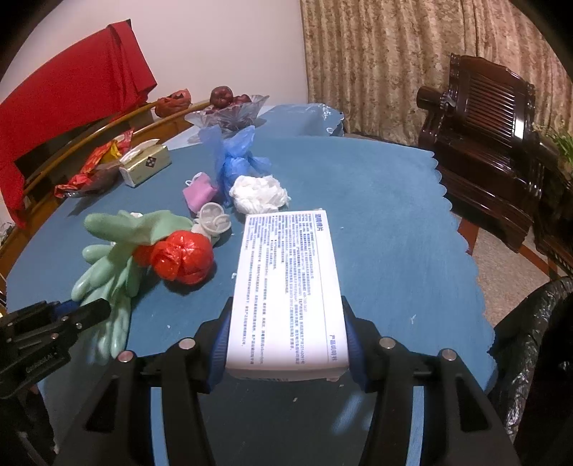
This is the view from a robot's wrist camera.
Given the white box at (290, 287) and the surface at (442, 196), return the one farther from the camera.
the surface at (442, 196)
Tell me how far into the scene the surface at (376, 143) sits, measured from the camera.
35 cm
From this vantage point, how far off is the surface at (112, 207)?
37 cm
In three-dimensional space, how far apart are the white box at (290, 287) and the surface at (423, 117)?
210 cm
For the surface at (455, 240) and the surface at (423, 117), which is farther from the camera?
the surface at (423, 117)
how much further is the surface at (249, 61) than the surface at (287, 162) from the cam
110 cm
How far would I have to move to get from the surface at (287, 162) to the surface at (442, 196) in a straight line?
25 cm
